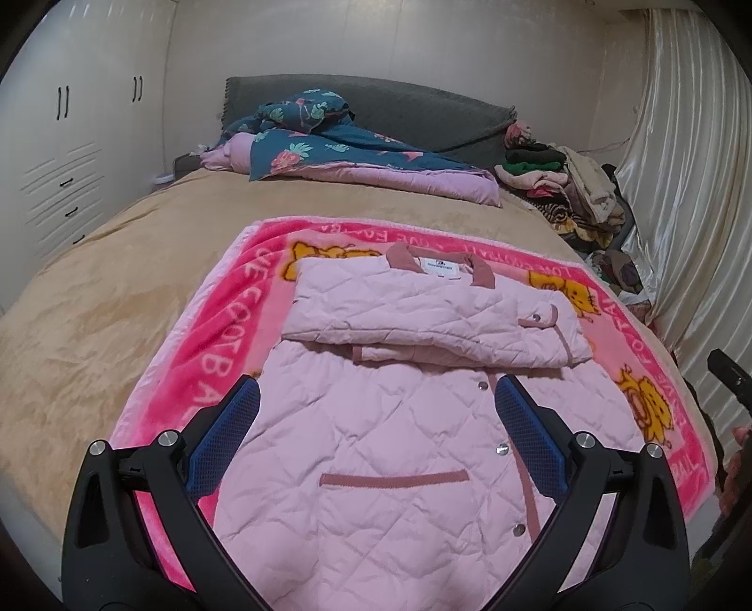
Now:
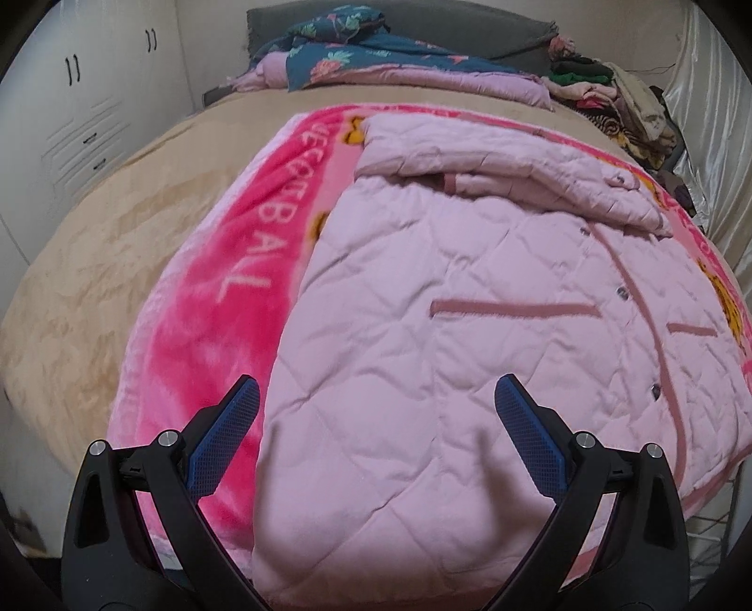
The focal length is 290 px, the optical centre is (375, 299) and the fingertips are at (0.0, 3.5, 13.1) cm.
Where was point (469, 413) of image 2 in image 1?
[339, 551]
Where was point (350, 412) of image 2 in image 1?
[263, 544]
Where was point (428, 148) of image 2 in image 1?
[341, 321]
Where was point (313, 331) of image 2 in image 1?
[240, 491]
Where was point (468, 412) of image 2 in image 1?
[338, 551]
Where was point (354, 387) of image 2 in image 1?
[265, 528]
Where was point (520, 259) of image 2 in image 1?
[403, 432]
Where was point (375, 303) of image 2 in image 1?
[282, 474]
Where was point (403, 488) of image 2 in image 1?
[296, 588]
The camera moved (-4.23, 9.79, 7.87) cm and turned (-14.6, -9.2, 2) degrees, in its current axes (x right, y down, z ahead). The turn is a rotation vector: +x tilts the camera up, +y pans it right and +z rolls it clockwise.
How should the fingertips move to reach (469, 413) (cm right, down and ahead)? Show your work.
Same point in image 1: (339, 551)
Lens distortion: too large to triangulate
Estimated depth ≈ 14.3 cm
Right of the camera ≈ 5.1 cm
Down from the camera ≈ 6.2 cm
From the fingertips = (right, down, depth) - fingertips = (5.1, 6.2, 14.3) - (0.0, 3.5, 13.1) = (5.1, 2.7, 1.2) cm
If I closed now, would that point be between the fingertips? no
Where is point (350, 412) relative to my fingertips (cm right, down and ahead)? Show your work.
Same point in image 1: (263, 544)
Lens distortion: too large to triangulate
Estimated depth ≈ 14.0 cm
Right of the camera ≈ -1.3 cm
Down from the camera ≈ 5.8 cm
From the fingertips = (right, down, depth) - fingertips = (-1.3, 5.8, 14.0) - (0.0, 3.5, 13.1) = (-1.3, 2.3, 0.9) cm
If I closed now, would that point be between the fingertips? no
